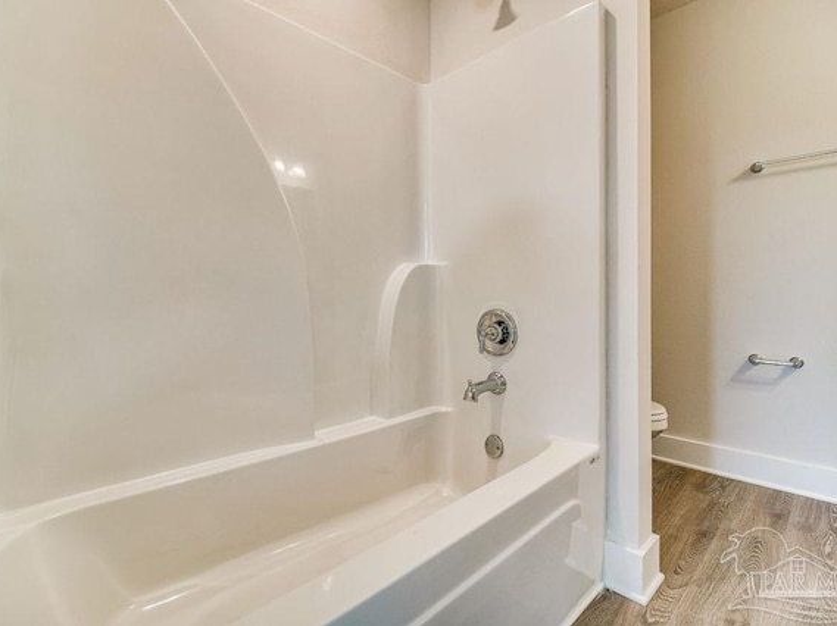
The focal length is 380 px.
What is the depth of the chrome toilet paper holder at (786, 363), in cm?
191.0
